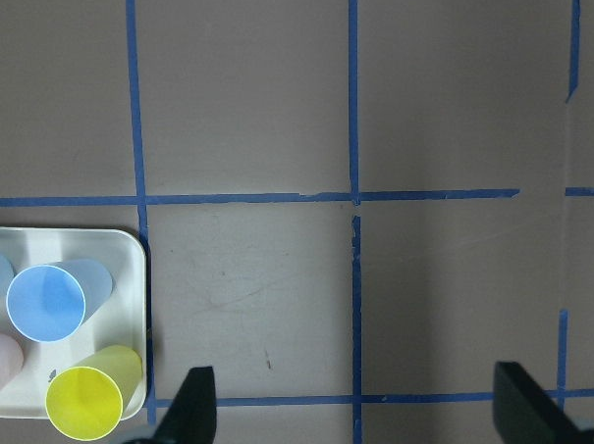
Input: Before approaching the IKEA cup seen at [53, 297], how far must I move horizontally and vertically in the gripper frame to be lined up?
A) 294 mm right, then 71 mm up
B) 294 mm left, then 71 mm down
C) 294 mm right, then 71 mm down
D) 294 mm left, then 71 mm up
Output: B
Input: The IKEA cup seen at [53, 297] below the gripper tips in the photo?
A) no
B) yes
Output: A
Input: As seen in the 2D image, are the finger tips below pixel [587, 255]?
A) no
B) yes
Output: B
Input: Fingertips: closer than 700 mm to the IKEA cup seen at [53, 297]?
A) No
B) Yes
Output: B
